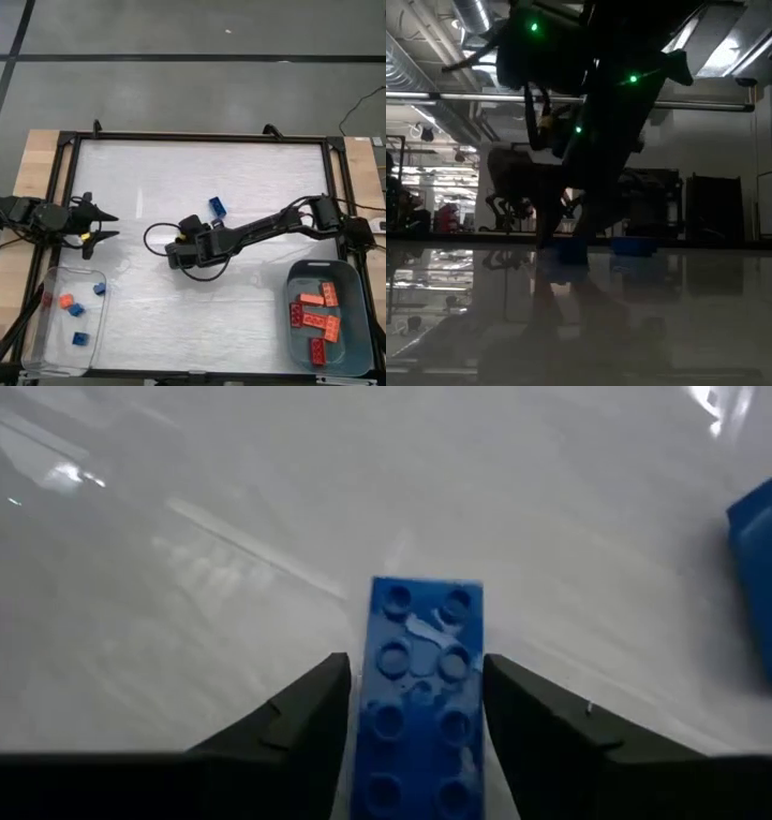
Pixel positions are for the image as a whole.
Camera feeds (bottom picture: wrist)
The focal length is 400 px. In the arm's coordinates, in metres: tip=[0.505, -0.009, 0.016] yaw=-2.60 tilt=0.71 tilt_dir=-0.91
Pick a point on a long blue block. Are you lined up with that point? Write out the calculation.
Long blue block: pixel (419, 693)
Where the gripper would land if it went straight down: (423, 671)
Error right in the image ≈ -0.001 m
Error up in the image ≈ -0.008 m
Image right, in the arm's axes = (cos(yaw), sin(yaw)) = (cos(-2.60), sin(-2.60)) = (-0.857, -0.516)
Image up, in the arm's axes = (-sin(yaw), cos(yaw)) = (0.516, -0.857)
Move = error right × image right + error up × image up = -0.001 × (-0.857, -0.516) + (-0.008) × (0.516, -0.857) = (-0.003, 0.007) m
Goal = tip + move = (0.505, -0.009) + (-0.003, 0.007) = (0.502, -0.002) m
Distance to move = √((-0.003)² + 0.007²) = 0.008 m
Lined up (within 0.02 m)? 0.008 < 0.02, so yes
